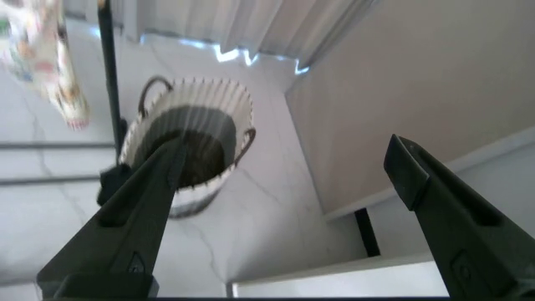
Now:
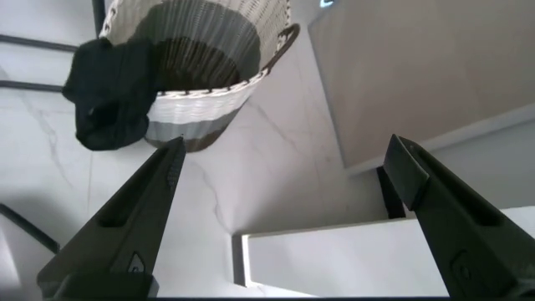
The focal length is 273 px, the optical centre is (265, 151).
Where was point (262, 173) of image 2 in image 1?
[250, 227]
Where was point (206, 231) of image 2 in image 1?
[205, 282]
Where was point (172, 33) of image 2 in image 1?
[169, 128]
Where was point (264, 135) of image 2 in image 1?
[250, 195]
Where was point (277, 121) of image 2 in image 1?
[261, 181]
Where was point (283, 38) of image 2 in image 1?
[248, 135]
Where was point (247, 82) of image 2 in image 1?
[220, 177]
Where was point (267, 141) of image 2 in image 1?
[252, 199]
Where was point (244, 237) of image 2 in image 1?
[234, 286]
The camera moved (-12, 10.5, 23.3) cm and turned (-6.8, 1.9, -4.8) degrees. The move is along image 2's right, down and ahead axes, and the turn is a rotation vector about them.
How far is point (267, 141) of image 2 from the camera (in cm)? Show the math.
Match in image 1: (252, 199)
Lens distortion: small
Corrected for the turn = (252, 199) rotated by (6.8, -1.9, 4.8) degrees = (241, 165)
Parallax in x = 241 − 267 = -26 px
Pixels from centre = 241 − 265 = -24 px
Depth = (focal length × move right − pixels from centre × move ahead) / parallax = (273 × (-12) − (-24) × 23.3) / (-26) = (-3276 − (-559.2)) / (-26) = -2716.8 / (-26) = 104.5 cm
